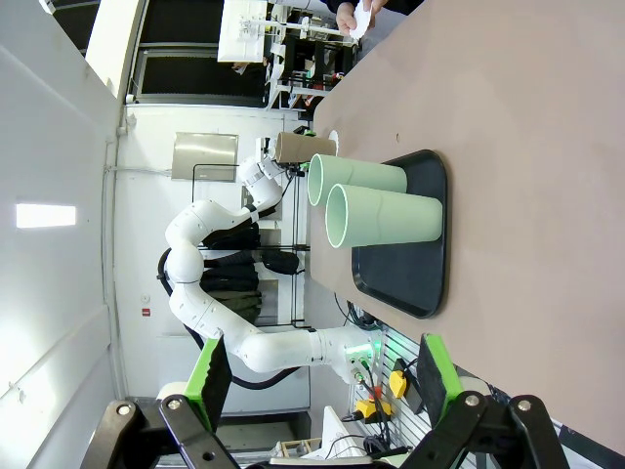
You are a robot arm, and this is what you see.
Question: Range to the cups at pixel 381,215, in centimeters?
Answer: 45.4 centimeters

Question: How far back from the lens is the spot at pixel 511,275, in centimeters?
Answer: 36.9 centimeters

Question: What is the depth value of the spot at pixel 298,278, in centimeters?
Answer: 453.5 centimeters

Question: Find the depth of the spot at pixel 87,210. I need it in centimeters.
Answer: 304.4 centimeters

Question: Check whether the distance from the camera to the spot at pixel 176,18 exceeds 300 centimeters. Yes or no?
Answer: yes

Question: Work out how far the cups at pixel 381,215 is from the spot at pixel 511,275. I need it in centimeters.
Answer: 18.1 centimeters

